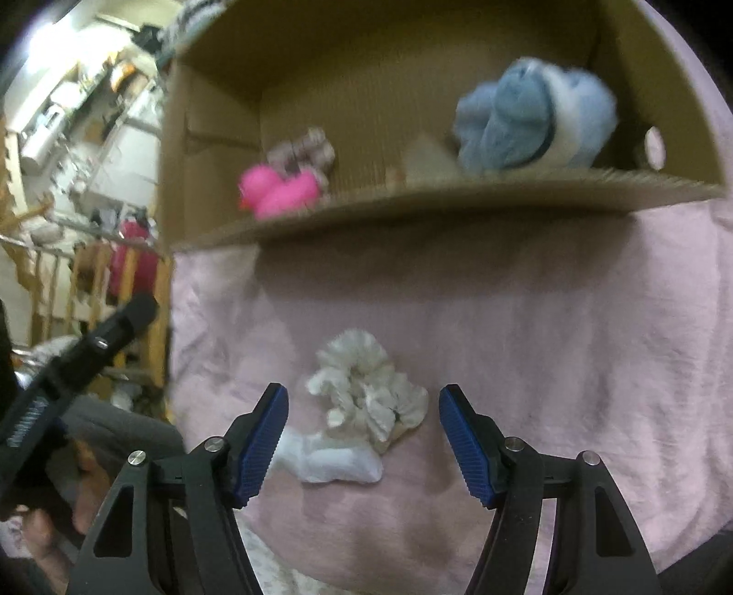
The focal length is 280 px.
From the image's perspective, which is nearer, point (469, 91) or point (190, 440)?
point (469, 91)

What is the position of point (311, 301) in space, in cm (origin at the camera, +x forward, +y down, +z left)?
(18.6, -1.0, 3.5)

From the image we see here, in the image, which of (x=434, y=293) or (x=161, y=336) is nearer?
(x=434, y=293)

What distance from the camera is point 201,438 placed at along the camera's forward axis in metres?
0.217

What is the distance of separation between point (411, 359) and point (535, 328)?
65 millimetres

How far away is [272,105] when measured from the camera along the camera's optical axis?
0.201 metres

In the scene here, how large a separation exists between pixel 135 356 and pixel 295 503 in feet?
5.942

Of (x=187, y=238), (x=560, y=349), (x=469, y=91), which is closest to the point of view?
(x=560, y=349)

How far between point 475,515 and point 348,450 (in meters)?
0.071

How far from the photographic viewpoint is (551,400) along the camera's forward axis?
102mm

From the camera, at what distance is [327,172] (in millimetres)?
187

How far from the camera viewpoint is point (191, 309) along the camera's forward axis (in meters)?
0.282

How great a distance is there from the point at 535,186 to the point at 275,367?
19.0 centimetres

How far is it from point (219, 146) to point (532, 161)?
22.5cm

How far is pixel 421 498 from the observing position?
11.4 cm

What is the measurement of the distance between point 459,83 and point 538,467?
0.204m

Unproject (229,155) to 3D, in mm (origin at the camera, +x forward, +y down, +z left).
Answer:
(191, -137, 115)

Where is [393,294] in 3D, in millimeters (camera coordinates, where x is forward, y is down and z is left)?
(156, -13, -16)

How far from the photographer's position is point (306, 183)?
0.523ft

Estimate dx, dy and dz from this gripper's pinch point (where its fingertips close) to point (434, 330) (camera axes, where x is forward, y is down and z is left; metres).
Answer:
(0.011, -0.030, -0.034)

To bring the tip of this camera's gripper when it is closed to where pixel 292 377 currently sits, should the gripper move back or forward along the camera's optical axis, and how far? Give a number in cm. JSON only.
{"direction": "forward", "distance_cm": 5.8}

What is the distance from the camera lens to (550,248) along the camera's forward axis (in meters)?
0.112

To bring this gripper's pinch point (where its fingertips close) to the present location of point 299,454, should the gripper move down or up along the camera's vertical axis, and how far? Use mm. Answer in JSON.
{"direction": "down", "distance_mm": 39}

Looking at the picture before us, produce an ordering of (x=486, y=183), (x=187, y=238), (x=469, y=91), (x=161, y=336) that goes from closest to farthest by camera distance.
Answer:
(x=486, y=183), (x=469, y=91), (x=187, y=238), (x=161, y=336)

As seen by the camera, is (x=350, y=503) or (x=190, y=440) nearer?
(x=350, y=503)

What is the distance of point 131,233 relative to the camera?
135.3cm

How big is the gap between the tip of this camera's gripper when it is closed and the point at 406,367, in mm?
28
